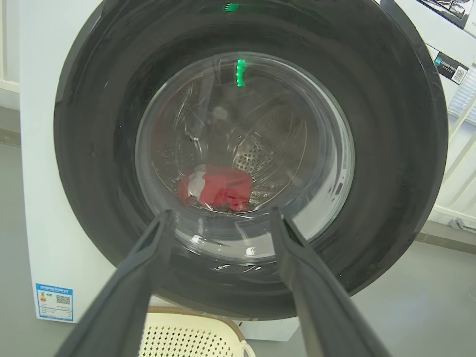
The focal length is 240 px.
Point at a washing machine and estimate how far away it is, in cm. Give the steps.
Pixel: (160, 66)
Endpoints: (23, 169), (443, 169)
Size in pixels = 443 - 23 = 420 px
Actual size ~ 53.9 cm
Depth = focal length * actual size / size in pixels = 240 * 53.9 / 420 = 30.8 cm
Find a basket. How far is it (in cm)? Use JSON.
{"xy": [182, 333], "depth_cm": 47.4}
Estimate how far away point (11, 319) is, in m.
0.460
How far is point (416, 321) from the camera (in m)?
0.808
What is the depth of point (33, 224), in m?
0.366
